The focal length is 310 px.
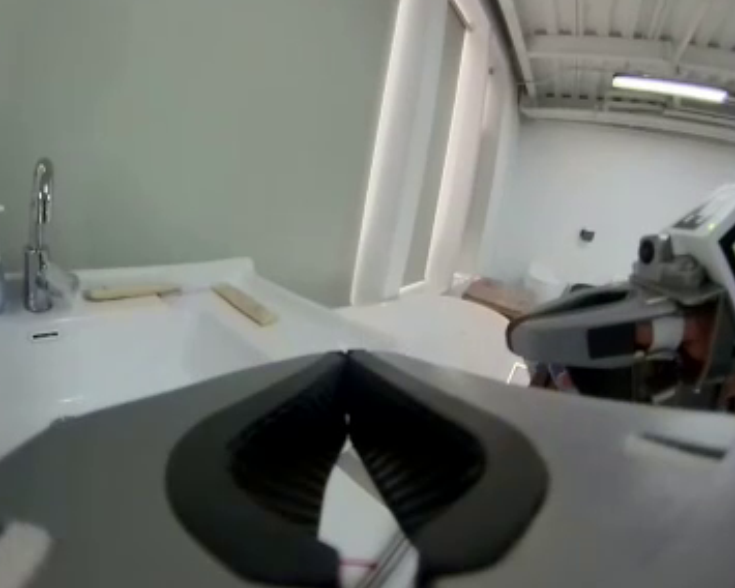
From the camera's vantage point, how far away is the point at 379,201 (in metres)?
1.452

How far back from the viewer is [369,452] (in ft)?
0.359

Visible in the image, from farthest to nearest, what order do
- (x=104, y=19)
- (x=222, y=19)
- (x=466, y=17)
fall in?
1. (x=466, y=17)
2. (x=222, y=19)
3. (x=104, y=19)

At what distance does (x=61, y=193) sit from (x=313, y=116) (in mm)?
830

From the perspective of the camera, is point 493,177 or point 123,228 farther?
point 493,177

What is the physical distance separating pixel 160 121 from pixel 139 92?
87mm

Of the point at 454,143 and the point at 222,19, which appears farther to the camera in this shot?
the point at 454,143

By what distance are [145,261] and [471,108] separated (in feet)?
7.611

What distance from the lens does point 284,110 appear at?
864 mm

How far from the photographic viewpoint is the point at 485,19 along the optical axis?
5.638 feet

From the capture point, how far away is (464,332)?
4.602 feet

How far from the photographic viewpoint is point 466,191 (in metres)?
2.200

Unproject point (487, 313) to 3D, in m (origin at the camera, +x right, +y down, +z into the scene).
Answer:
(0.642, 0.122, 1.685)

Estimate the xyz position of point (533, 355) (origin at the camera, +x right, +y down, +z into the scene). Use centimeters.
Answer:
(10.6, 4.3, 19.8)

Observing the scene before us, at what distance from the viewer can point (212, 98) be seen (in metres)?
0.648

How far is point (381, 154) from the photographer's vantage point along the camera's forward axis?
139.7 cm

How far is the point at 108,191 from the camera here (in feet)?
1.766

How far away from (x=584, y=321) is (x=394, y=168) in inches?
53.63

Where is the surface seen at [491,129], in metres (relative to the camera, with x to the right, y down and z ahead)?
(1.213, -1.480, 2.570)

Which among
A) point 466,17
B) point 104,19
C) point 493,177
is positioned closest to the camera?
point 104,19

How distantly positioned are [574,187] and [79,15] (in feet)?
14.715
